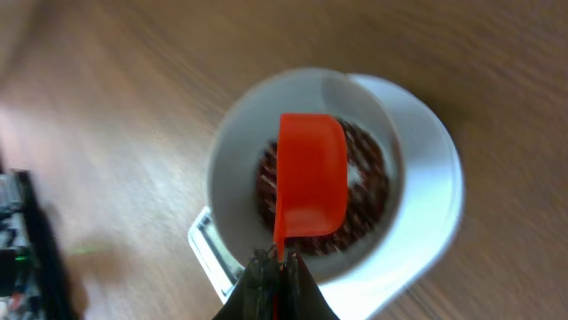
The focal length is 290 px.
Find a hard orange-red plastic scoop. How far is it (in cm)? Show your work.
Pixel: (312, 147)
Edge pixels: (277, 184), (347, 187)
Apparent size = √((347 - 277)² + (187 - 184)²) = 70 px
Actual size ≈ 2.8 cm
Depth = focal length · actual size / apparent size = 290 · 2.8 / 70 = 11.6 cm
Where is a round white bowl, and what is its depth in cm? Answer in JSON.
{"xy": [304, 90], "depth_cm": 17.9}
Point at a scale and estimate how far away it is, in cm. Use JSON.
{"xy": [419, 236], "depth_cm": 16.5}
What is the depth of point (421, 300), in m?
0.190
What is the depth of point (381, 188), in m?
0.172
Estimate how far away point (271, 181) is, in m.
0.202
